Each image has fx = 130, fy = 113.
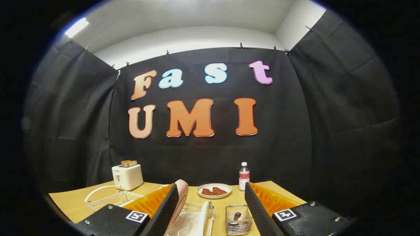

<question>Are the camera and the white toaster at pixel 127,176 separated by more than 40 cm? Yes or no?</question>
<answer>yes</answer>
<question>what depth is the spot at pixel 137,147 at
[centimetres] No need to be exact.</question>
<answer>91 cm</answer>
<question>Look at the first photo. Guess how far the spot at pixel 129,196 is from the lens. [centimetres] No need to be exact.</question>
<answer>38 cm</answer>
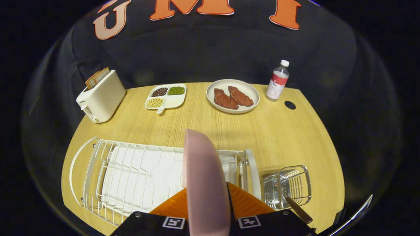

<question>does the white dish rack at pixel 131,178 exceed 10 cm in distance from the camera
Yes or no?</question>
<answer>yes</answer>
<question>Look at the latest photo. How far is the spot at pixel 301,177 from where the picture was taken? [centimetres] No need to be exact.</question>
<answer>25 cm</answer>
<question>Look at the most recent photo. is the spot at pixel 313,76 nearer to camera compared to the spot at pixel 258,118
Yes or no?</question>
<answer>no</answer>
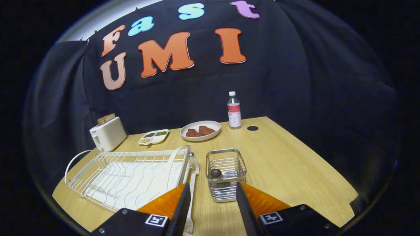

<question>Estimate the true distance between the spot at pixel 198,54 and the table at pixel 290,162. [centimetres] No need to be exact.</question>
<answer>75 cm</answer>
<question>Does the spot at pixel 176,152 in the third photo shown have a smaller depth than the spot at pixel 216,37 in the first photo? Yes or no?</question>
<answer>yes</answer>
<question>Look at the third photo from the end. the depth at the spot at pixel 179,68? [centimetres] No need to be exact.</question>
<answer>107 cm</answer>
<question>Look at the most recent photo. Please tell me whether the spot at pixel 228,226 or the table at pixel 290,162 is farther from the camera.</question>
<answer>the table at pixel 290,162</answer>
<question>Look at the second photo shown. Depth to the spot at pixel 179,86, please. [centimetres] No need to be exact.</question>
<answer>54 cm</answer>
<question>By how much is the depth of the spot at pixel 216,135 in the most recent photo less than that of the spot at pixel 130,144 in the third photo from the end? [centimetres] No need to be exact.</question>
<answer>35 cm</answer>
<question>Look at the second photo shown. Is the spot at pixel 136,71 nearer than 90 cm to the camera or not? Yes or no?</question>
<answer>yes</answer>
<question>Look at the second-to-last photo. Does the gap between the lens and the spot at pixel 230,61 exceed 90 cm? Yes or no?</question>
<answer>no</answer>
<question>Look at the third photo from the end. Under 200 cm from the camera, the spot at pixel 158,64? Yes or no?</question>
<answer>yes</answer>
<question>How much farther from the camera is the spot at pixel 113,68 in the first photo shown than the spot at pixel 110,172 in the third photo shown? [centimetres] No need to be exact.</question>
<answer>82 cm</answer>
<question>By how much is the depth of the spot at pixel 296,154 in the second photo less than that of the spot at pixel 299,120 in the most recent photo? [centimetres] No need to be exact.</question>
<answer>47 cm</answer>
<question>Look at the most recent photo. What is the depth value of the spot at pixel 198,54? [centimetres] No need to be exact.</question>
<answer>69 cm</answer>
